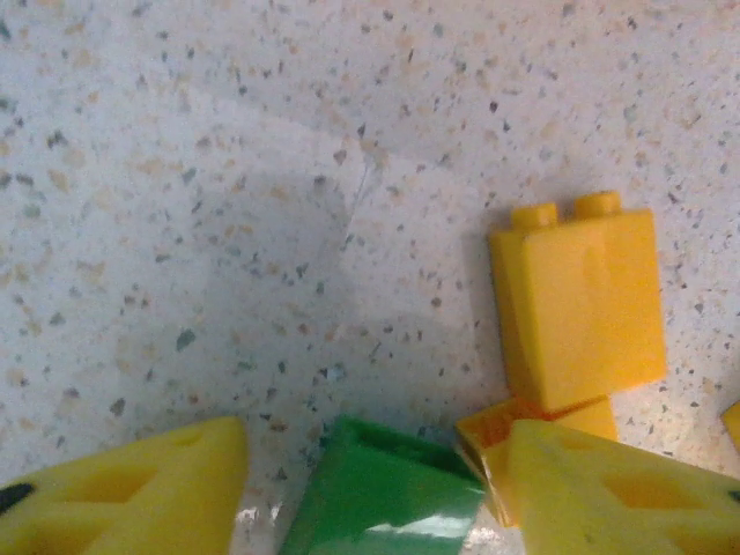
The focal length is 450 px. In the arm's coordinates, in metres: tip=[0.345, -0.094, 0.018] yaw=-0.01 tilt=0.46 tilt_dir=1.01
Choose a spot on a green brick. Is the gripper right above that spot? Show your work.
Green brick: pixel (386, 490)
Spot straight below the gripper: (376, 442)
Error right in the image ≈ 0.000 m
Error up in the image ≈ -0.006 m
Image right, in the arm's axes = (cos(yaw), sin(yaw)) = (cos(-0.01), sin(-0.01)) = (1.000, -0.010)
Image up, in the arm's axes = (-sin(yaw), cos(yaw)) = (0.010, 1.000)
Move = error right × image right + error up × image up = 0.000 × (1.000, -0.010) + (-0.006) × (0.010, 1.000) = (0.000, -0.006) m
Goal = tip + move = (0.345, -0.094) + (0.000, -0.006) = (0.345, -0.100) m
Distance to move = √(0.000² + (-0.006)²) = 0.006 m
Lined up (within 0.02 m)? 0.006 < 0.02, so yes
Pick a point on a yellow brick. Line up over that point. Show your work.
Yellow brick: pixel (578, 301)
Spot straight below the gripper: (376, 442)
Error right in the image ≈ 0.041 m
Error up in the image ≈ 0.029 m
Image right, in the arm's axes = (cos(yaw), sin(yaw)) = (cos(-0.01), sin(-0.01)) = (1.000, -0.010)
Image up, in the arm's axes = (-sin(yaw), cos(yaw)) = (0.010, 1.000)
Move = error right × image right + error up × image up = 0.041 × (1.000, -0.010) + 0.029 × (0.010, 1.000) = (0.041, 0.029) m
Goal = tip + move = (0.345, -0.094) + (0.041, 0.029) = (0.386, -0.065) m
Distance to move = √(0.041² + 0.029²) = 0.050 m
Lined up before moving (within 0.02 m)? 0.050 ≥ 0.02, so no
